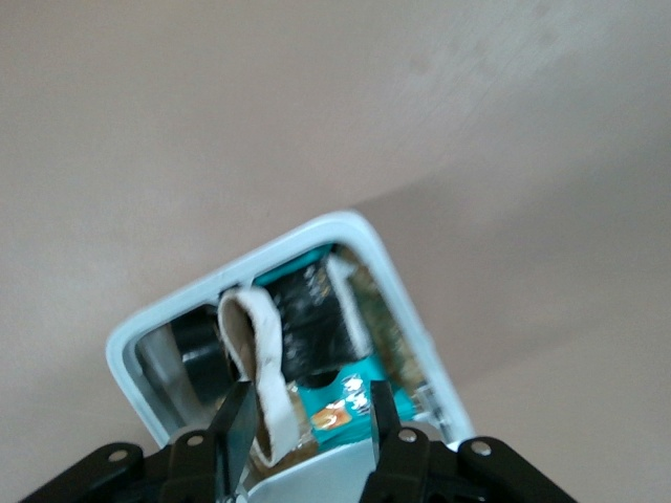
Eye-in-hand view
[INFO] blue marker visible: N
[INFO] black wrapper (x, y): column 314, row 314
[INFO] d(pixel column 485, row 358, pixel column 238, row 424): 0.241 meters
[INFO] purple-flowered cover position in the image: can't see any purple-flowered cover
